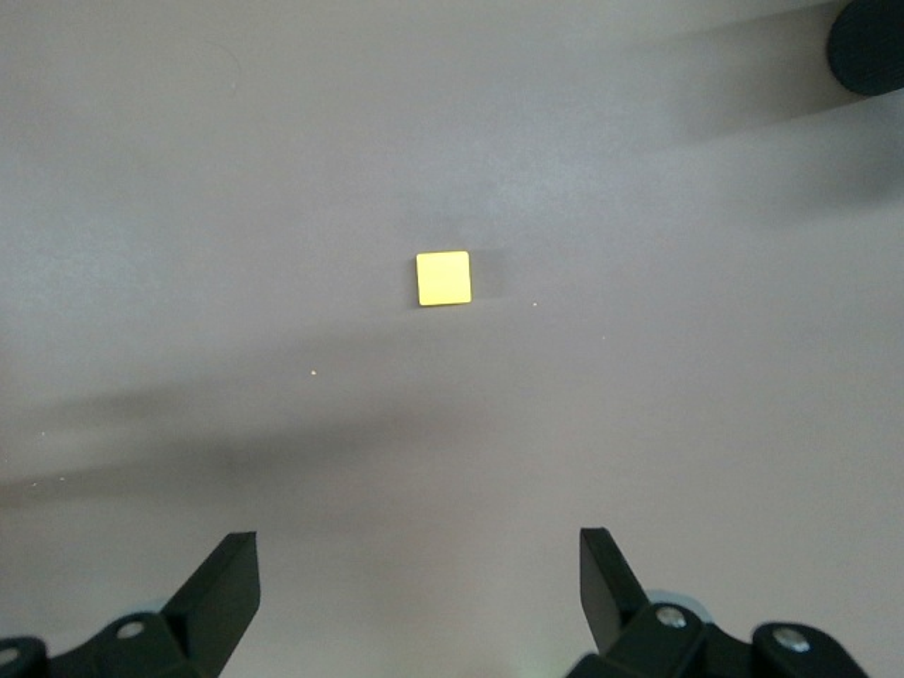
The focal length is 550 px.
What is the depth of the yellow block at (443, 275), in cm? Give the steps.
Actual size ≈ 5.0 cm
Edge pixels: (442, 252), (445, 304)
Size in the image = √((445 − 442)² + (304 − 252)²) = 52 px
Depth = focal length × actual size / size in the image = 550 × 5.0 / 52 = 52.9 cm
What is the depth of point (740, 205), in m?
0.55
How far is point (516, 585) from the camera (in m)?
0.63
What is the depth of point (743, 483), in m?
0.60
